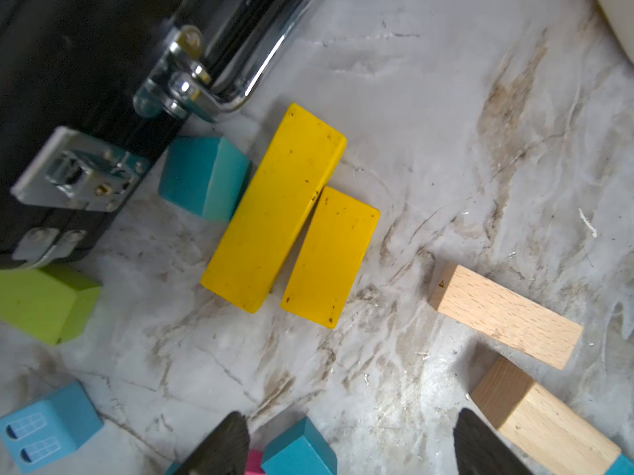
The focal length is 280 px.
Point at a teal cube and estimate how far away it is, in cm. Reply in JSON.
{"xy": [298, 463], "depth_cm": 14.6}
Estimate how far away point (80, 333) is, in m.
0.147
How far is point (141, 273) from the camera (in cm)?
14.6
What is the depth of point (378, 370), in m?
0.158
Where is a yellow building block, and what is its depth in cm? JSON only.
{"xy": [307, 148], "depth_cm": 12.9}
